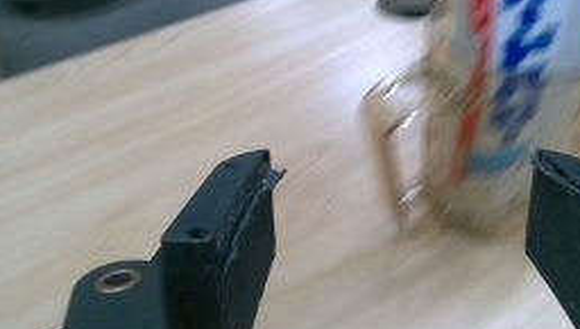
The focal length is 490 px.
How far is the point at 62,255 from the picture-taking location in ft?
0.838

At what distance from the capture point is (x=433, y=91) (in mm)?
182

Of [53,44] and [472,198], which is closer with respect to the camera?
[472,198]

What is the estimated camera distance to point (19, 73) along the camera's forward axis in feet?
4.633

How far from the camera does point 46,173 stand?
297 millimetres

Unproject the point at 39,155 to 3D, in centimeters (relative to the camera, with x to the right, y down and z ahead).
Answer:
(-14.7, -0.5, 30.9)

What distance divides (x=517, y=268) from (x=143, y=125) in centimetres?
23.0

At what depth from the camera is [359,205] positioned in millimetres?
250

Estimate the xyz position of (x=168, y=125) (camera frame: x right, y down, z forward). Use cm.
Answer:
(-7.3, -2.4, 31.3)

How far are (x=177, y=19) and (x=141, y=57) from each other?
4.035 ft

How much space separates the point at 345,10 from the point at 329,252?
0.225 m

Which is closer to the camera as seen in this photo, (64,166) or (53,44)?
(64,166)

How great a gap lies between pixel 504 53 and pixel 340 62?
0.616 ft

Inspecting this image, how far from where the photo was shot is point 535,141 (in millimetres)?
170

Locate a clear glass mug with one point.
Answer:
[563,114]

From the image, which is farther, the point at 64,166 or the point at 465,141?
the point at 64,166

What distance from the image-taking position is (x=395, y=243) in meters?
0.231

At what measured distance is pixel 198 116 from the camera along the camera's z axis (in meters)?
0.315
